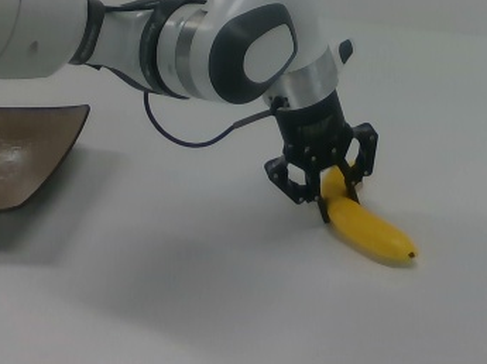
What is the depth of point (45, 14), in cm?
62.0
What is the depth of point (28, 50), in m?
0.620
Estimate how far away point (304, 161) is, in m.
0.978
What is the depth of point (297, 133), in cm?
93.8
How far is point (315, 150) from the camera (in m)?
0.977
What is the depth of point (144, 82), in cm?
86.4
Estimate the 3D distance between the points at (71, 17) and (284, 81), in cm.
29.6
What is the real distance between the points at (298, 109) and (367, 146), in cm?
10.5
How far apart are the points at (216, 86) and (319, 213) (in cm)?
28.5
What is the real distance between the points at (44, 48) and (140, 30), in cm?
22.0
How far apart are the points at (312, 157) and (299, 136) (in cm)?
4.3
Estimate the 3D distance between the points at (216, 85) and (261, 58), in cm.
5.0
